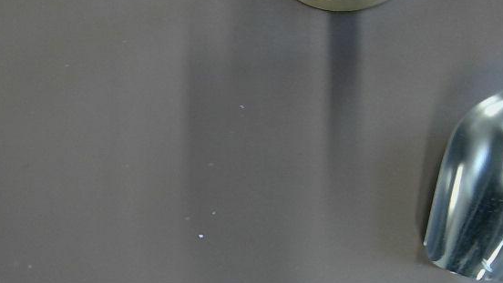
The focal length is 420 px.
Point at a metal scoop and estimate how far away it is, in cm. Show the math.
Position in the image: (478, 227)
Edge pixels: (477, 106), (477, 278)
Apparent size = 278 − 106 = 172 px
Physical size ≈ 13.0 cm
Distance = focal length × physical size ÷ apparent size = 420 × 13.0 ÷ 172 = 31.7 cm
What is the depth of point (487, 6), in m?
0.34
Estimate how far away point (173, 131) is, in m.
0.37
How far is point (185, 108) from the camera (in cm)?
37.3
